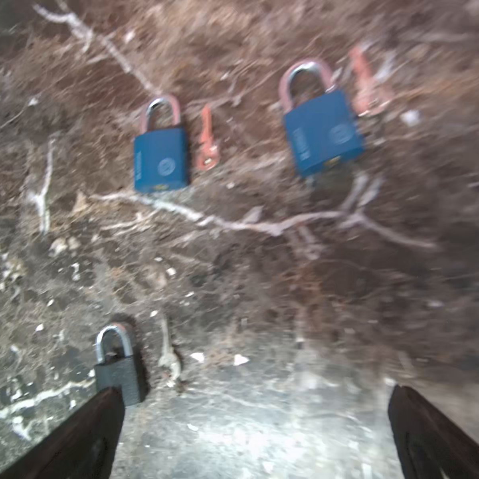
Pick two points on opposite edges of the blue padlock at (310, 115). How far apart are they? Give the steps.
Actual size ≈ 3.5 cm
Opposite edges: (284, 125), (347, 103)
Apparent size = √((347 − 284)² + (125 − 103)²) = 67 px
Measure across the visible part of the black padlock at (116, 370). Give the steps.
Actual size ≈ 5.3 cm
Opposite edges: (105, 327), (126, 406)
Apparent size = √((126 − 105)² + (406 − 327)²) = 82 px
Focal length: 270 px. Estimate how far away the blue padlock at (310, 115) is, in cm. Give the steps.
Distance = focal length × actual size ÷ apparent size = 270 × 3.5 ÷ 67 = 14.1 cm
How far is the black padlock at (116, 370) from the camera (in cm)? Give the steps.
Distance = focal length × actual size ÷ apparent size = 270 × 5.3 ÷ 82 = 17.5 cm
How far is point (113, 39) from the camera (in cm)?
21.1
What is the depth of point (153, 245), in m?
0.186
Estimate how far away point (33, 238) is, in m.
0.215
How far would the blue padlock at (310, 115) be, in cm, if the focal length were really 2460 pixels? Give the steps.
Distance = focal length × actual size ÷ apparent size = 2460 × 3.5 ÷ 67 = 128.5 cm
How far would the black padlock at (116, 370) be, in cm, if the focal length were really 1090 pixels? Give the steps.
Distance = focal length × actual size ÷ apparent size = 1090 × 5.3 ÷ 82 = 70.5 cm
